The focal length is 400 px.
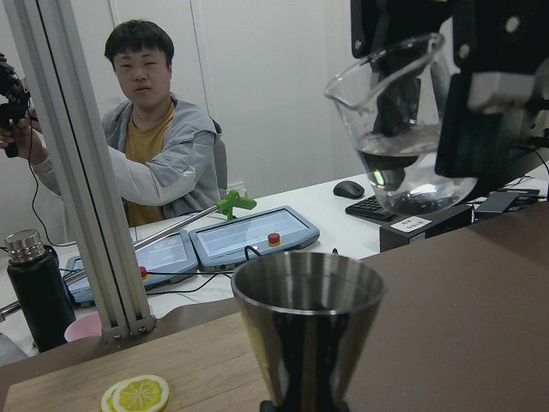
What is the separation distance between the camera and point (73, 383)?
18.23 inches

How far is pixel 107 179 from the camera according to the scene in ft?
1.578

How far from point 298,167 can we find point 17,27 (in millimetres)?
2427

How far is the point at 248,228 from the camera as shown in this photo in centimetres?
105.4

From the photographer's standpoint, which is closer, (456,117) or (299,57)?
(456,117)

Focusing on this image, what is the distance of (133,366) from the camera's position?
0.480m

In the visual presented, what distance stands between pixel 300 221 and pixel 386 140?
873mm

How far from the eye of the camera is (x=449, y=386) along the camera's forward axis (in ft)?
1.390

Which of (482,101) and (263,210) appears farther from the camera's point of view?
(263,210)

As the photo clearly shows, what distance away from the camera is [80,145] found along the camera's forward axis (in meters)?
0.459

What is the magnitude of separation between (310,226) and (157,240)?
37.6cm

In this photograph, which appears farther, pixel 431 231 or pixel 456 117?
pixel 431 231

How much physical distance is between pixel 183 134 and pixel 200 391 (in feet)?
3.152

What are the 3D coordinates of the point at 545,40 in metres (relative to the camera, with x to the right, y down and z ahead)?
(0.092, -0.057, 0.135)

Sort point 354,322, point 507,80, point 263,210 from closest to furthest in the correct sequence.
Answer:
point 354,322 → point 507,80 → point 263,210

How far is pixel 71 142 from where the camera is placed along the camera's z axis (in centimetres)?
45.4

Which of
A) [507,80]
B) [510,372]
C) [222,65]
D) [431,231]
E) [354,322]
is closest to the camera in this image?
[354,322]

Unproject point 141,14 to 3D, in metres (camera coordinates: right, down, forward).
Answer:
(-0.723, -1.049, 2.152)

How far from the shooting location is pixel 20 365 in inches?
20.68

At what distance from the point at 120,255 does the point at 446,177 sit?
44.6 centimetres

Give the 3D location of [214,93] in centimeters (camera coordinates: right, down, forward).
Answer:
(-37.1, -70.2, 243.2)

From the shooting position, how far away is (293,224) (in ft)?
3.420

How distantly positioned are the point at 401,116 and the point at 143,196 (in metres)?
1.082
